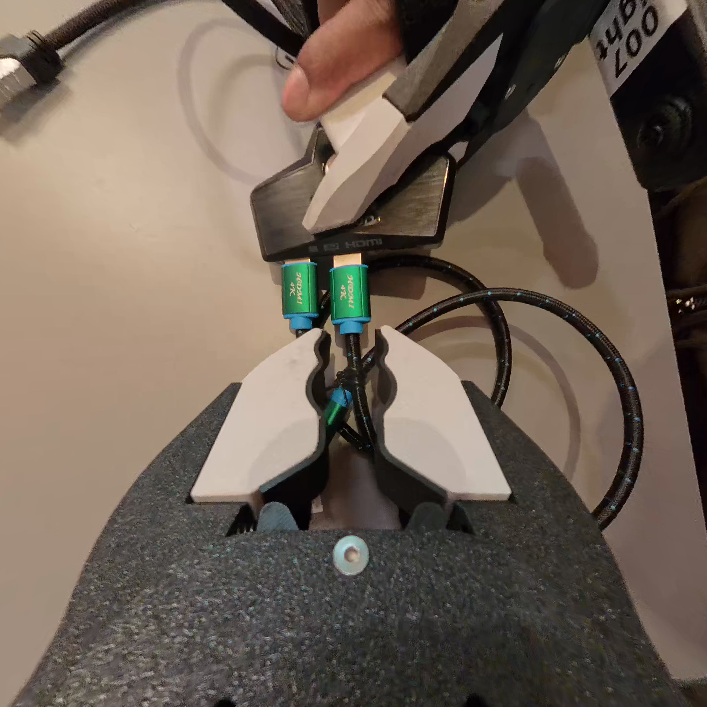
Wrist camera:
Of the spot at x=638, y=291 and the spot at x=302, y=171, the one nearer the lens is the spot at x=302, y=171.
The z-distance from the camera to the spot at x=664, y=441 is eighteen centimetres.
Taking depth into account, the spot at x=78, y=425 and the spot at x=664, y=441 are thirty-three centimetres apart.
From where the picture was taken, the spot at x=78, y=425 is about fifteen centimetres away.
